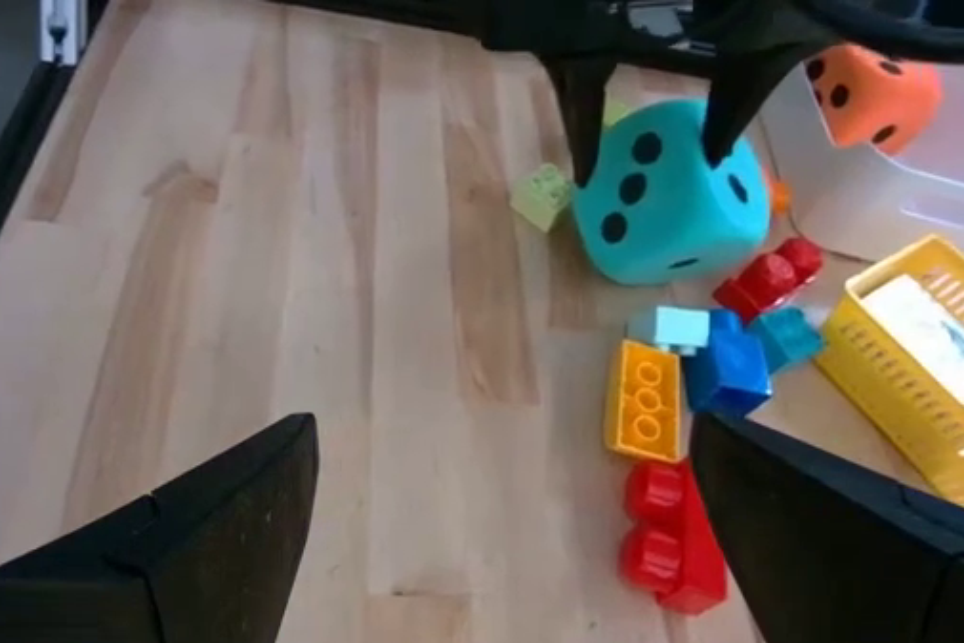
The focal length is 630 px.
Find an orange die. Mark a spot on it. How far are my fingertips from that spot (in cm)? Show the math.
Where the fingertips would meet: at (522, 449), depth ≈ 10.9 cm
Orange die: at (877, 92), depth ≈ 43.8 cm
Forward = object depth − fingertip depth = 43.8 − 10.9 = 32.9 cm
Right of the fingertips ≈ 28.5 cm
Down from the fingertips ≈ -19.7 cm
Total distance = √(forward² + right² + down²) = √(32.9² + 28.5² + (-19.7)²) = 47.8 cm
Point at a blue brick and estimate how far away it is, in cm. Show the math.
Location: (793, 342)
Edges: (772, 311), (799, 362)
Apparent size = √((799 − 772)² + (362 − 311)²) = 58 px
Actual size ≈ 3.3 cm
Distance = focal length × actual size / apparent size = 630 × 3.3 / 58 = 35.8 cm
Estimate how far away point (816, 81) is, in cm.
46.7
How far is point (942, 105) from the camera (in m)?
0.491
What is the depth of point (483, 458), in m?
0.299
